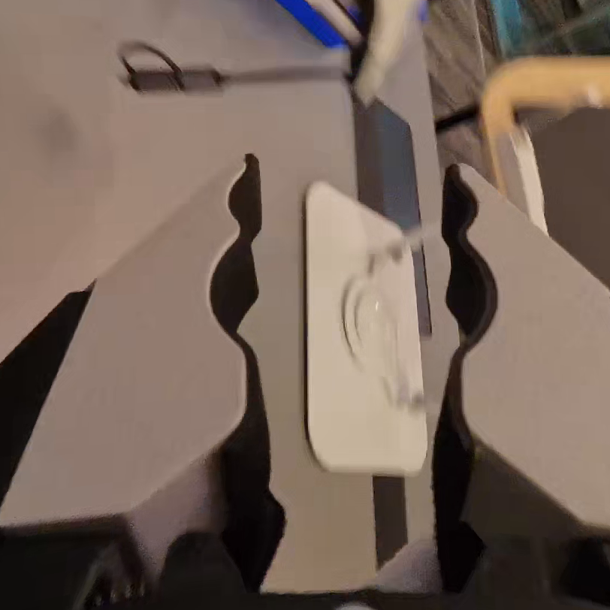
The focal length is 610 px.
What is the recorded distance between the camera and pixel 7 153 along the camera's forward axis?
0.310 meters

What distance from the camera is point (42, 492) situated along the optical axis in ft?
0.231

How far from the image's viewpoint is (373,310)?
521 mm

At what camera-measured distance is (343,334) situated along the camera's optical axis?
0.494 m

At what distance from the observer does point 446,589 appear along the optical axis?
1.192 ft

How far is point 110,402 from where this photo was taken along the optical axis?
0.079 m

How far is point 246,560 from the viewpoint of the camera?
374 mm

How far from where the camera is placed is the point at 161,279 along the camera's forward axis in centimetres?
9.8

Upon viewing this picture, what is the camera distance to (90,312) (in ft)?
0.302

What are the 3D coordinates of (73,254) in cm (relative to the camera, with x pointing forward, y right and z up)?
(32.9, -12.0, 2.9)
